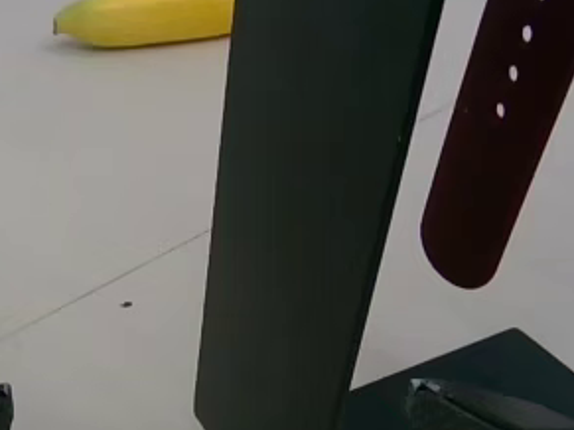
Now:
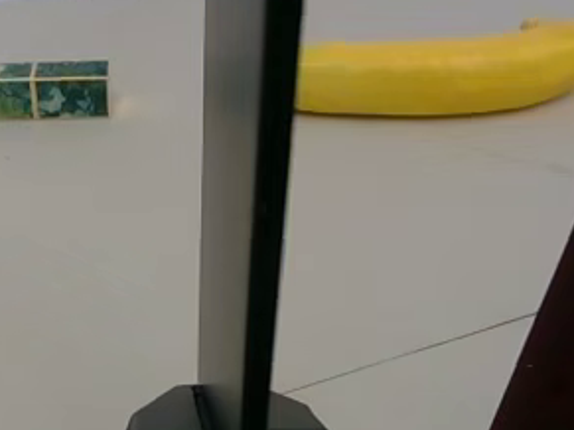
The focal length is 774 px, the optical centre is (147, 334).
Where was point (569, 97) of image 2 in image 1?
hidden
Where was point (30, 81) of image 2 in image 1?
out of view
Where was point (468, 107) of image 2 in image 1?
hidden
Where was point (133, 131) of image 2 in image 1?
out of view
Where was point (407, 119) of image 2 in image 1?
[198, 40]
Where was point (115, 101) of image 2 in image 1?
out of view
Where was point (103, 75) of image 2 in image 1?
out of view
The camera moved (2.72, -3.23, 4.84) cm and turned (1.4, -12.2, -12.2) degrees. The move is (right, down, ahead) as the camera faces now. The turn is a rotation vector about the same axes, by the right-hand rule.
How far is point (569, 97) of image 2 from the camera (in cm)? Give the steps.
Same point in image 1: hidden, so can't triangulate
Estimated depth ≈ 40.7 cm
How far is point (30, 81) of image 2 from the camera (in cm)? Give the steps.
Same point in image 1: out of view, so can't triangulate
Estimated depth ≈ 37.2 cm
